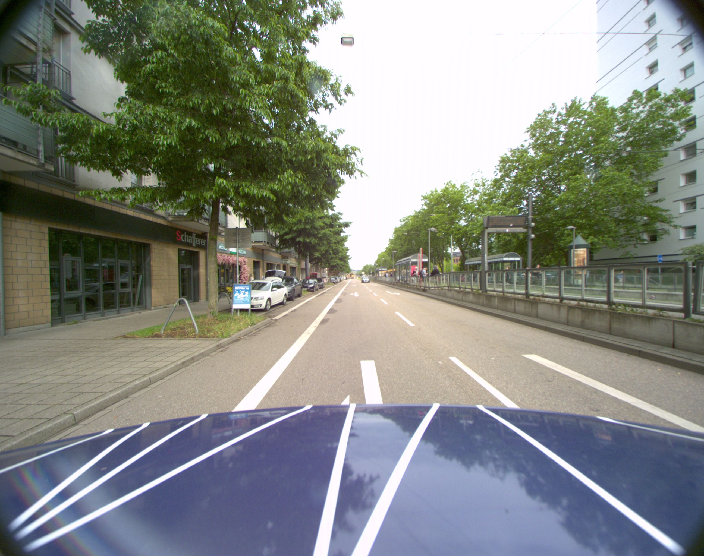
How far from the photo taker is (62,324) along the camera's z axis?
7.91m

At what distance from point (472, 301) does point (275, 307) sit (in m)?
10.2

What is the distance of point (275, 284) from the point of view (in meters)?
13.4

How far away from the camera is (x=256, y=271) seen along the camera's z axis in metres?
23.7

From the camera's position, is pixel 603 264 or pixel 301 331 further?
pixel 603 264

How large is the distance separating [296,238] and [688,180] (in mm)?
41004

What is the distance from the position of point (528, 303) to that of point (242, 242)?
9.77 meters

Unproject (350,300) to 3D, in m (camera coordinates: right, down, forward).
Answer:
(-0.20, 1.37, 17.02)

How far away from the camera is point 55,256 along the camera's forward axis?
777cm

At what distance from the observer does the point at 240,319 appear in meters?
8.94

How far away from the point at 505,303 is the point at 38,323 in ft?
46.9

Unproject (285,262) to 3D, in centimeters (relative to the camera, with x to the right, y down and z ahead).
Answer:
(-868, -234, 3138)

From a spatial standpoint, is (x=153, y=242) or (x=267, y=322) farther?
(x=153, y=242)

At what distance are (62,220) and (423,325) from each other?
11.6 m

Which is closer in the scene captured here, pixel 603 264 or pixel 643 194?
pixel 643 194

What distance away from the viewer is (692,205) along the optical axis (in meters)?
25.4

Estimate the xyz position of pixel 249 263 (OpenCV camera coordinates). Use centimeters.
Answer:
(-890, -148, 2120)

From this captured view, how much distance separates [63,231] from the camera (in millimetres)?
7668

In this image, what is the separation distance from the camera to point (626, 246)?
31.2 metres

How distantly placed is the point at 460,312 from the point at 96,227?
13.9 m

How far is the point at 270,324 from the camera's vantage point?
9.27 m

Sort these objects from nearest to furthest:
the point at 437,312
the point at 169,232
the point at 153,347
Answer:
the point at 153,347 < the point at 437,312 < the point at 169,232

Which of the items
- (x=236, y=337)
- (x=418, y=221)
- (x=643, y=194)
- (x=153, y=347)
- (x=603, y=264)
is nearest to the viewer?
(x=153, y=347)
